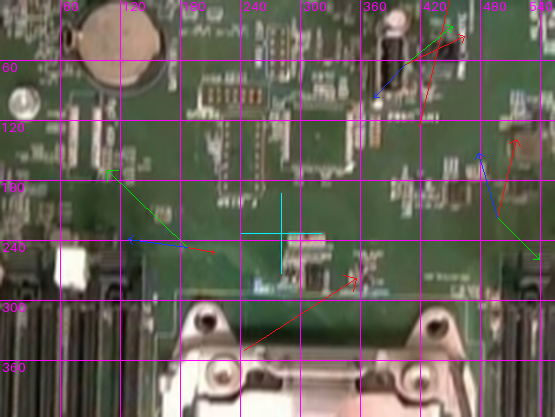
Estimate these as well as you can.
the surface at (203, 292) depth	20.5 cm
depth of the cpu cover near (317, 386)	19.7 cm
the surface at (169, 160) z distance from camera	20.8 cm
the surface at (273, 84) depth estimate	20.9 cm
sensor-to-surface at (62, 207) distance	20.8 cm
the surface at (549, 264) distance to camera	19.1 cm
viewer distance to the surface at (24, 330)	20.3 cm
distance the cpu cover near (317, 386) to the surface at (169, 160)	6.5 cm
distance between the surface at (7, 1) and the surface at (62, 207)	5.0 cm
